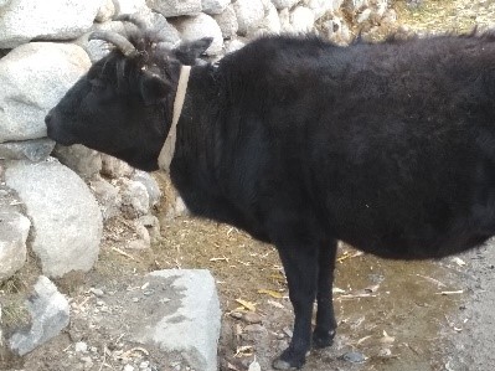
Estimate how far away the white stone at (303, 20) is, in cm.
848.4
